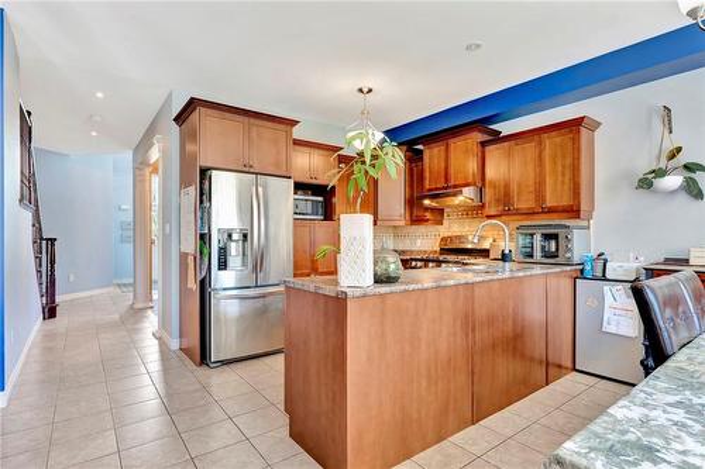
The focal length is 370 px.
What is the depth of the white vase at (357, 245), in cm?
188.4
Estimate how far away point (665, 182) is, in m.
3.037
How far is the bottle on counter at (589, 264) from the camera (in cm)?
324.6
